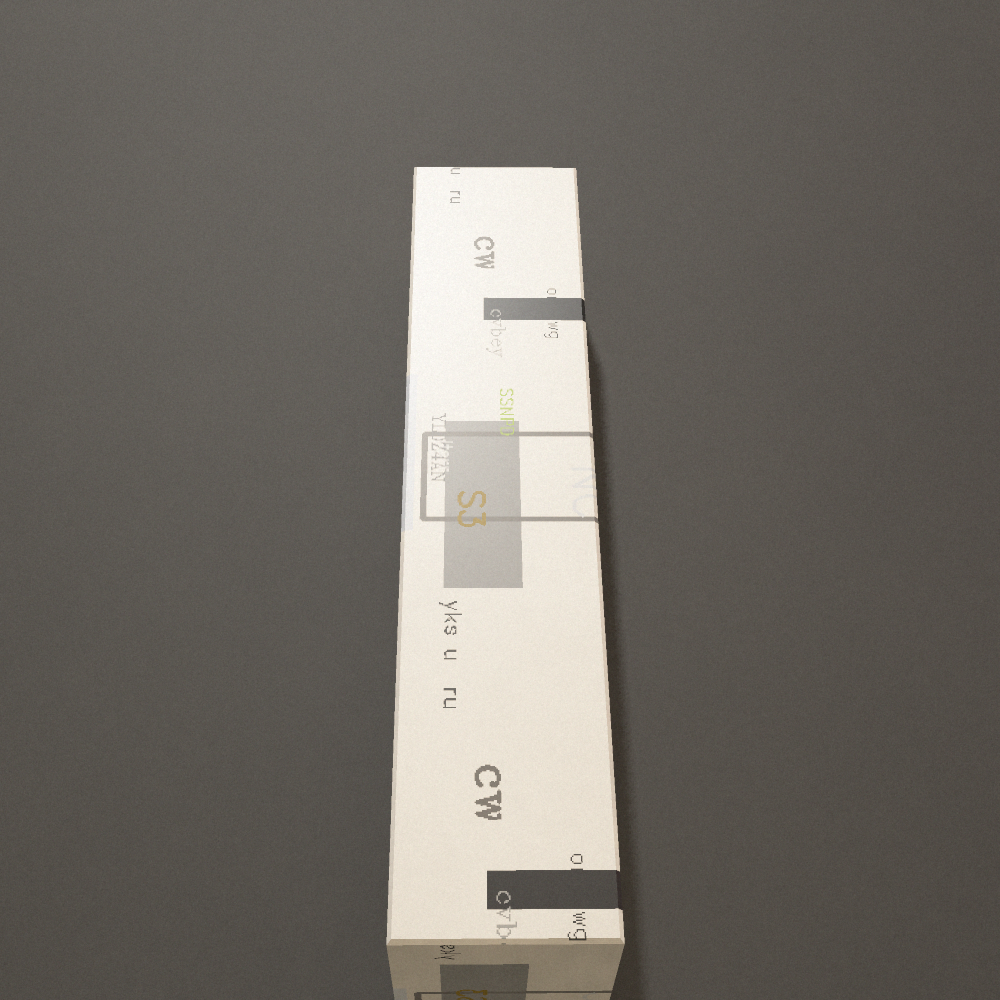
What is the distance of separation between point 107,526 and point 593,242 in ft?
0.505

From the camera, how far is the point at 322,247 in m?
0.392

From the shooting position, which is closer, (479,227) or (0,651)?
(0,651)

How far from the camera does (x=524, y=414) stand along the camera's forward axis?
309mm

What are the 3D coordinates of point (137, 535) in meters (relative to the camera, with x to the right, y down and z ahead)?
(-0.086, 0.008, 0.335)

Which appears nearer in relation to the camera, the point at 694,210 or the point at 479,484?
the point at 479,484

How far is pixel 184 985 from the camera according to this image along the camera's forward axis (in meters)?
0.275

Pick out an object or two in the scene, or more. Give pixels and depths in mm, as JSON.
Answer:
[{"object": "box", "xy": [500, 609], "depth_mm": 281}]

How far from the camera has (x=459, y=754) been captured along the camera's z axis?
262 millimetres

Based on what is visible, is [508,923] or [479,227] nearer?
[508,923]

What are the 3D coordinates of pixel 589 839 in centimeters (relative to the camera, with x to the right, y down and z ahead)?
(1.6, 6.1, 25.3)

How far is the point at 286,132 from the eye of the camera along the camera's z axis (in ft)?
1.376

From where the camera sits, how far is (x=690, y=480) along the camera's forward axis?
0.347m

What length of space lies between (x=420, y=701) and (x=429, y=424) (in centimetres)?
6.7

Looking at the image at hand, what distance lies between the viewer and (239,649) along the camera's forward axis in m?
0.318

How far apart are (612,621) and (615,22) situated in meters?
0.222

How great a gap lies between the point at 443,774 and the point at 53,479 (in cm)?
14.1

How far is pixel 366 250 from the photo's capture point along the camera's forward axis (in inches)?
15.42
